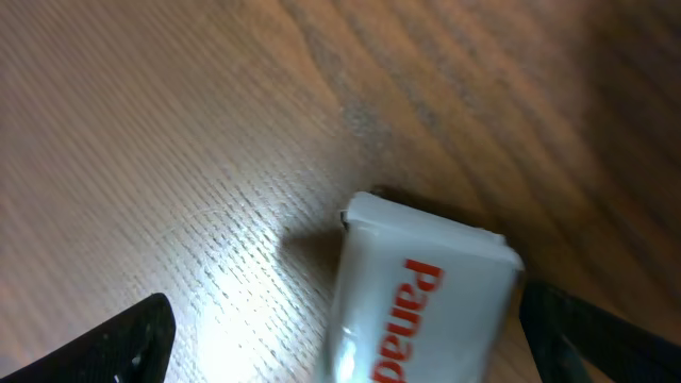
Estimate depth: the pack at x=427, y=293. (Unit: centimetres) 9.3 centimetres
Estimate depth: pixel x=321, y=175. (Unit: centimetres) 12.8 centimetres
Estimate depth: pixel x=381, y=247. (Unit: centimetres) 9.4 centimetres
Estimate depth: pixel x=498, y=171. (Unit: centimetres) 11.7 centimetres
Estimate depth: pixel x=675, y=221. (Unit: centimetres) 10.8 centimetres
Estimate depth: pixel x=404, y=137. (Unit: centimetres) 12.2 centimetres
